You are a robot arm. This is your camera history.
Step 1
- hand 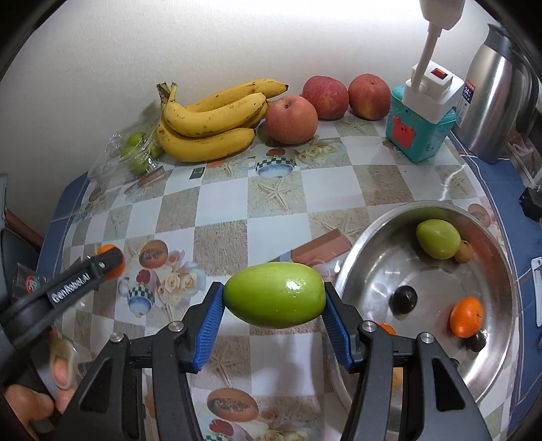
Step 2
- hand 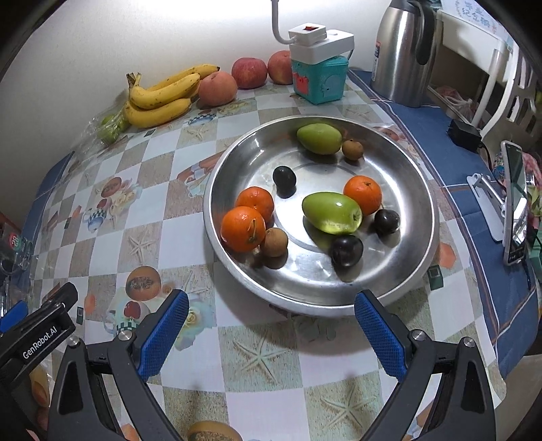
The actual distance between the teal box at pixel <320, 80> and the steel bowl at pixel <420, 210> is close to 244 mm.
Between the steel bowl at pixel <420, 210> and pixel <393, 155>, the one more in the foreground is the steel bowl at pixel <420, 210>.
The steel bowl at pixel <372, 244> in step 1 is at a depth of 171 mm.
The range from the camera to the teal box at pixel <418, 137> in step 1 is 194 mm.
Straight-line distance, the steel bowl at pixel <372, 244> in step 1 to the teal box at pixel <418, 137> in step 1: 164 mm.
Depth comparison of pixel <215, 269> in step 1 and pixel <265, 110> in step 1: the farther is pixel <265, 110> in step 1.
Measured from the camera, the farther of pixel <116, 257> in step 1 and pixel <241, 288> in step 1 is pixel <116, 257> in step 1.
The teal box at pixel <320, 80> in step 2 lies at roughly 256 mm from the camera.
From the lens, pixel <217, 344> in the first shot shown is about 182 mm away.
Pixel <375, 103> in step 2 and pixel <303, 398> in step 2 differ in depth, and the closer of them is pixel <303, 398> in step 2.
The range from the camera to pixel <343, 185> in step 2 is 221 mm.
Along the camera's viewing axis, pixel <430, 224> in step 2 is 157 mm out.
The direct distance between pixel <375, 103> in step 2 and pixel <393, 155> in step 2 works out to 181 mm.
